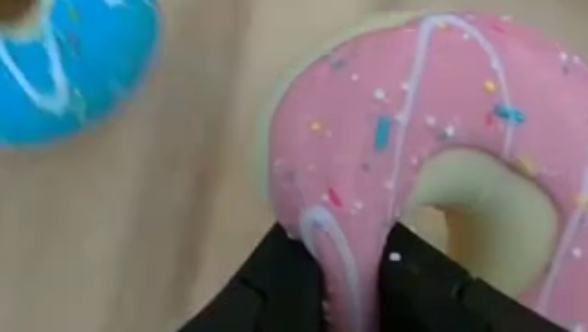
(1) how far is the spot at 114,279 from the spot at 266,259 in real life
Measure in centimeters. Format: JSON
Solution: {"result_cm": 11.9}
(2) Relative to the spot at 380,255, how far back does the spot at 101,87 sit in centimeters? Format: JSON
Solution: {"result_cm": 7.5}
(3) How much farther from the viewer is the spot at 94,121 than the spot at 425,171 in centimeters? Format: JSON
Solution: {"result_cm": 8.7}
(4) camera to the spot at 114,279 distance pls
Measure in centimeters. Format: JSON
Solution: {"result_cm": 18.6}
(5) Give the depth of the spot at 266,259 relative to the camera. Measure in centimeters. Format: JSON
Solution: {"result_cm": 8.1}
